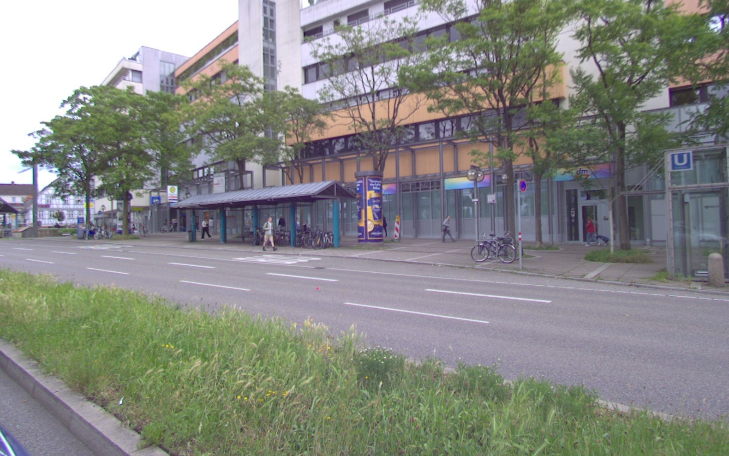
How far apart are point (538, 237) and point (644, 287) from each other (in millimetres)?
17079

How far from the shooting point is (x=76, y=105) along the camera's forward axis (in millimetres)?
38448

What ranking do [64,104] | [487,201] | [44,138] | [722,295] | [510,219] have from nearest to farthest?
[722,295], [510,219], [487,201], [64,104], [44,138]

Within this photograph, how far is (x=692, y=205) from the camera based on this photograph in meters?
12.8

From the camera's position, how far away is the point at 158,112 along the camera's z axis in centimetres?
3811

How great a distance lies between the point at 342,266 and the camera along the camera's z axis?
18.6 m

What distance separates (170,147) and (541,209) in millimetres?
29919

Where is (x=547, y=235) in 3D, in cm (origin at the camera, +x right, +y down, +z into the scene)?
(1128, 44, 2821)

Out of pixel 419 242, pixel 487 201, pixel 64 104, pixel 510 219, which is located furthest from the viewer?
pixel 64 104

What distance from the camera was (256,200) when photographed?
27.0 metres

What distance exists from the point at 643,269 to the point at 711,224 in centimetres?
1199

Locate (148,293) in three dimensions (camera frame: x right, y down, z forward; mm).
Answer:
(-4721, 1397, 10198)

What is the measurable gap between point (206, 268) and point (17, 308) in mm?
10962

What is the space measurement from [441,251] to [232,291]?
14.2m

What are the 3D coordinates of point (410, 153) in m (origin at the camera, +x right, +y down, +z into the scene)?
(3.45, -5.31, 33.69)

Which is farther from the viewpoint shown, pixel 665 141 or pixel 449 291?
pixel 665 141

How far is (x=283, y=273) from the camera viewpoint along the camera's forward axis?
1586cm

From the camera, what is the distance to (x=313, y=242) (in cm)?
2576

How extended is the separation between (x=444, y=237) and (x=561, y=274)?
46.8 ft

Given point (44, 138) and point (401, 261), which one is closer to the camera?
point (401, 261)

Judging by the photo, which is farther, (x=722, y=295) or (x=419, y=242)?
(x=419, y=242)

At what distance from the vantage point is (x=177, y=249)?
29.5 metres

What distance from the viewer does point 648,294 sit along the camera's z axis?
421 inches
